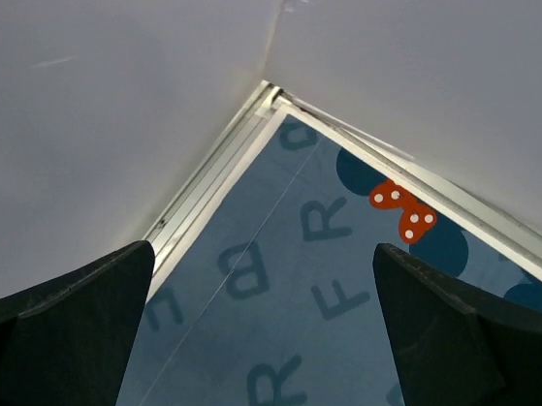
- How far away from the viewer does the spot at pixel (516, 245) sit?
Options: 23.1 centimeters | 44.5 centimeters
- 44.5 centimeters
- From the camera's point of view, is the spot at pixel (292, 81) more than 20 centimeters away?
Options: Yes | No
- Yes
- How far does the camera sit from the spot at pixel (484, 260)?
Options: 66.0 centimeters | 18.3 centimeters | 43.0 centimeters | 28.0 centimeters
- 43.0 centimeters
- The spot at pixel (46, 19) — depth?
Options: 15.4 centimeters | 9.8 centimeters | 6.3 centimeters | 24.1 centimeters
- 15.4 centimeters
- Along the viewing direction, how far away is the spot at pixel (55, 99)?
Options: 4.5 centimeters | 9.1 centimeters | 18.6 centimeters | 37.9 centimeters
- 18.6 centimeters
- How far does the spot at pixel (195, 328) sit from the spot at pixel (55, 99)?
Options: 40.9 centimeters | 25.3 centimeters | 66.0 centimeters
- 25.3 centimeters
